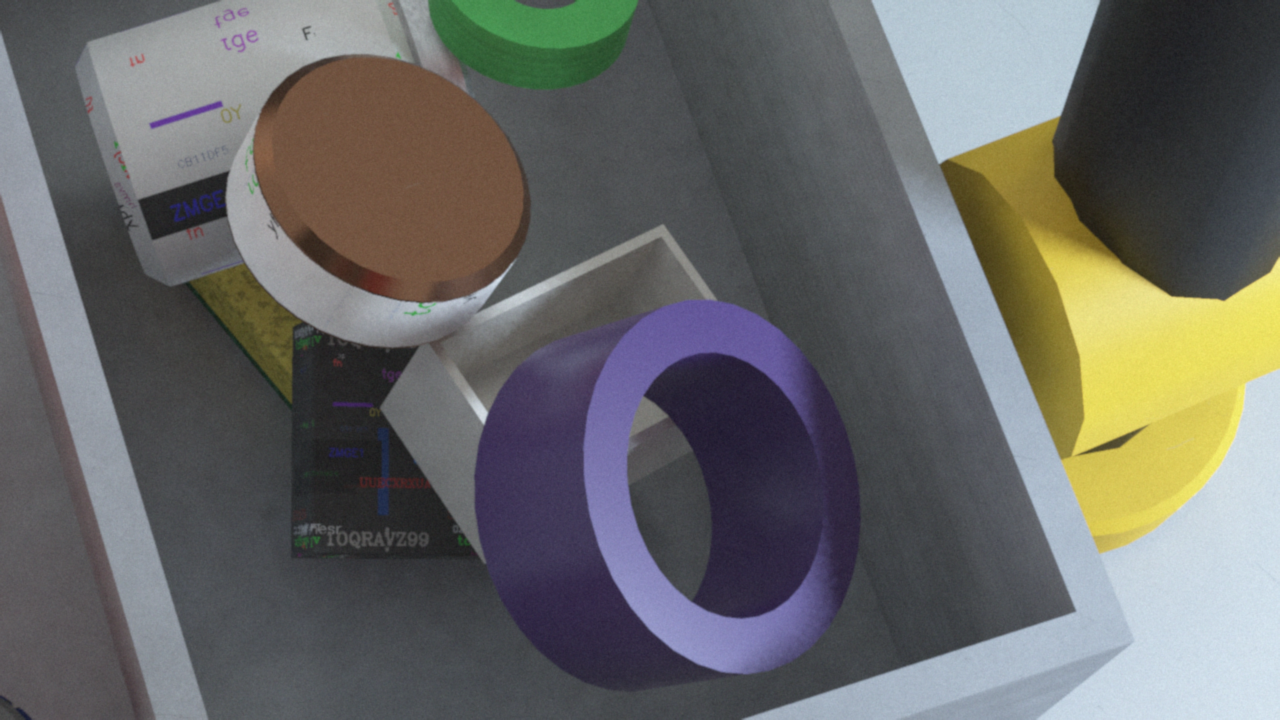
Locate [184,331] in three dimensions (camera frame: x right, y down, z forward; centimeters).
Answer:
(-15.5, -1.0, 90.7)

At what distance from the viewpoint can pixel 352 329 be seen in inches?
30.09

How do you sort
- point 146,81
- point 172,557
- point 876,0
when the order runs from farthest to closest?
point 876,0 > point 172,557 > point 146,81

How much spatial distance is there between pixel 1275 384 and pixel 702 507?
0.713 ft

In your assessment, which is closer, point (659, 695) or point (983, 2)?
point (659, 695)

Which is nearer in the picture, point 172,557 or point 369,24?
point 369,24

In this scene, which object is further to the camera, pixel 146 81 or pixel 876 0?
pixel 876 0

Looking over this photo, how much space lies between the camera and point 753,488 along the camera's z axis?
2.623 feet

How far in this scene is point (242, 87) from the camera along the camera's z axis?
81.1cm

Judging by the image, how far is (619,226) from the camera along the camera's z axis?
37.14 inches

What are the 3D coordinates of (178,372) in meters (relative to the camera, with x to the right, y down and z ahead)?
(-0.156, 0.004, 0.902)

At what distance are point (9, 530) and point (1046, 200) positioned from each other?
355 millimetres

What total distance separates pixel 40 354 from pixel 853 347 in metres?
0.256

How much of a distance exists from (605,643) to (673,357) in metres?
0.082

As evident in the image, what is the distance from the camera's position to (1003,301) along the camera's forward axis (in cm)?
81.3

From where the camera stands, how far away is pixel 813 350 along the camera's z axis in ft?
2.955

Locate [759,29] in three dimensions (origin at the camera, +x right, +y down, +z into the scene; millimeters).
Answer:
(39, -107, 863)

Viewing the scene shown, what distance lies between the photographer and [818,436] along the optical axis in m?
0.782

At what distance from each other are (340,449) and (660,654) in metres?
0.156

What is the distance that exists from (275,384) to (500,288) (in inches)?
3.43

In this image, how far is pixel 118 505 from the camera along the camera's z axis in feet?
2.334

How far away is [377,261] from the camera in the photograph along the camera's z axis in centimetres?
75.0

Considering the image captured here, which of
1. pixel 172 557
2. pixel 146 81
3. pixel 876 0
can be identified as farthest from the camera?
pixel 876 0
